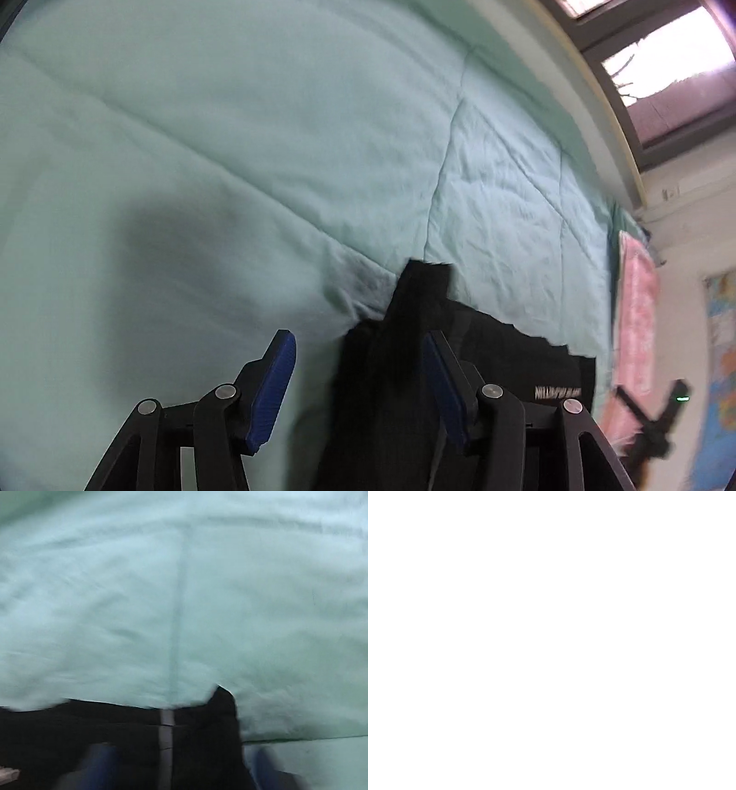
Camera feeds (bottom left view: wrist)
[request] Could you estimate how far the spot at [143, 723] is from the camera?
[reply] About 21.7 cm.
[request] What distance separates the spot at [161, 712] from the spot at [41, 510]?
[reply] About 63.9 cm.
[request] depth from camera for the spot at [23, 684]
[reply] About 27.2 cm.
[request] Estimate the camera's range to the spot at [220, 495].
[reply] About 43.2 cm.
[request] From the camera's viewpoint, is the spot at [173, 642] closer in than the spot at [41, 510]? (yes/no)
[reply] Yes.
